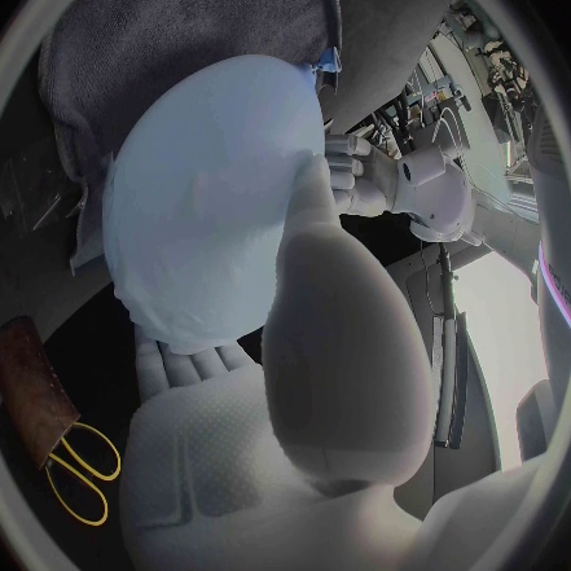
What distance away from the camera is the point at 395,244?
2.333 metres

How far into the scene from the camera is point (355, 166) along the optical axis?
20.5 centimetres

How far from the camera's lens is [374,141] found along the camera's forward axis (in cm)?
125.7

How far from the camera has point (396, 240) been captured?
2307mm

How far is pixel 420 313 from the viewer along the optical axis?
1.575 metres
